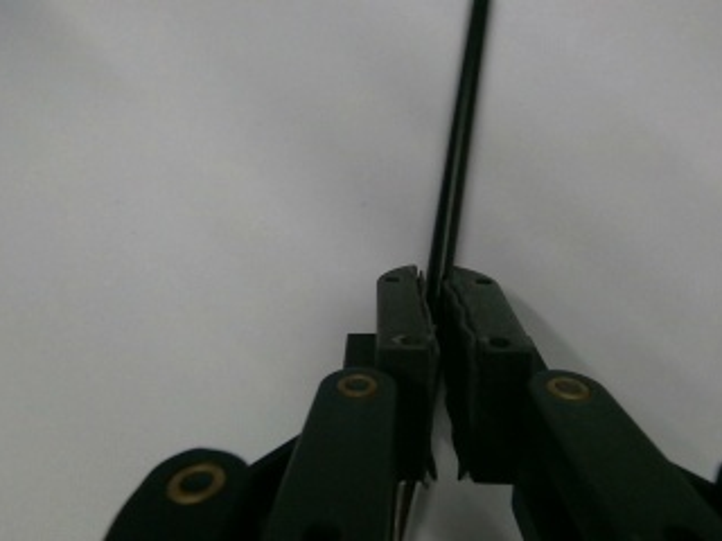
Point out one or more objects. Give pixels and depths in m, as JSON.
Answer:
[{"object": "thin black brush", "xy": [459, 147], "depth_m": 0.120}]

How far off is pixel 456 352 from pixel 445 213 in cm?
4.5

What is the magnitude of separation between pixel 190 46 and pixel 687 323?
0.144m

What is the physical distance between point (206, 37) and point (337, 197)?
62 mm

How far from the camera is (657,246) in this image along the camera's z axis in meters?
0.109

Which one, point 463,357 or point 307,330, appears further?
point 307,330

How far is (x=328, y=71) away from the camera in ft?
0.429

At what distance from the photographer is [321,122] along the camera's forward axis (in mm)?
126

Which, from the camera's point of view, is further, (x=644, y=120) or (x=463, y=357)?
(x=644, y=120)

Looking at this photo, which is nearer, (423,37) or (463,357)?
(463,357)

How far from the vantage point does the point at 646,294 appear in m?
0.107

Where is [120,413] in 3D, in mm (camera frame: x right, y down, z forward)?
(-53, 32, 111)

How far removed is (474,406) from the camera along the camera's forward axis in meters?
0.071

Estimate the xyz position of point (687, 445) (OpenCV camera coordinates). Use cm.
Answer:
(6.7, 3.6, 9.8)

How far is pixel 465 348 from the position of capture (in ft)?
0.249

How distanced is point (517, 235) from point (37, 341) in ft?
0.379

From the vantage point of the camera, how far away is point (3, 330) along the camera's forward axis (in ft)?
0.391

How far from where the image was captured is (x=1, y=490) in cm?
10.9
